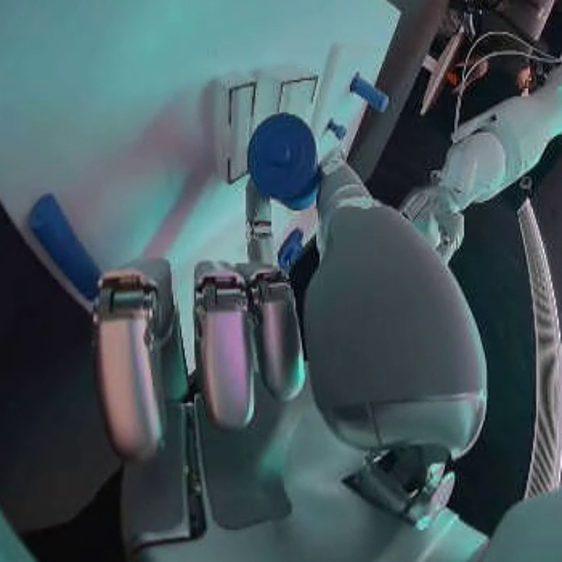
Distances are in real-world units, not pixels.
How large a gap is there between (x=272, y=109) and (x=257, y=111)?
1.1 centimetres

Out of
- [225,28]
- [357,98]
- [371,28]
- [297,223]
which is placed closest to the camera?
[225,28]

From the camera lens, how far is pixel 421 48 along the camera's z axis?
310 mm

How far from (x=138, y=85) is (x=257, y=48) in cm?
7.1

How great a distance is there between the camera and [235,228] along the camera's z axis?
0.659 ft

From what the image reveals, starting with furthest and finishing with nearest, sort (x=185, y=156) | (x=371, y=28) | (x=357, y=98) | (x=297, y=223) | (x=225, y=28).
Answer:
(x=297, y=223) → (x=357, y=98) → (x=371, y=28) → (x=185, y=156) → (x=225, y=28)

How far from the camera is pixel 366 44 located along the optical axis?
16.0cm

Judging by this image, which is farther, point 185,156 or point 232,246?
point 232,246

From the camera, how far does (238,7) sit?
0.229ft

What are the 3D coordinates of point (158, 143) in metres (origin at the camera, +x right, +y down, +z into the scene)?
(-0.065, -0.054, 0.092)

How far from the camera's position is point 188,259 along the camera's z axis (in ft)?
0.56

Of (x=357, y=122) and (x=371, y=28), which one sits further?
(x=357, y=122)

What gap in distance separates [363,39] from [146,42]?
0.21 metres

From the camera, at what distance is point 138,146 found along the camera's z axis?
8.5cm

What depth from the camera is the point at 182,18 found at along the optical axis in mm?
59

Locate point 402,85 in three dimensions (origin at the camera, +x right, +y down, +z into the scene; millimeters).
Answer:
(276, -355, 355)

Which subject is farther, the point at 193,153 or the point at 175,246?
the point at 175,246

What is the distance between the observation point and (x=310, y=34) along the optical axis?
0.362ft

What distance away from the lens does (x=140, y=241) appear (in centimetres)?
11.9

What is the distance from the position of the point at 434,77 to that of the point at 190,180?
170.7 centimetres

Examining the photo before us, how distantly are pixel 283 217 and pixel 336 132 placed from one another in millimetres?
112

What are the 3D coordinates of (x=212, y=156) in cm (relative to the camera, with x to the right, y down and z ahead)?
(-4.6, -6.3, 12.6)

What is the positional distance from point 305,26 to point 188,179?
11.7 cm
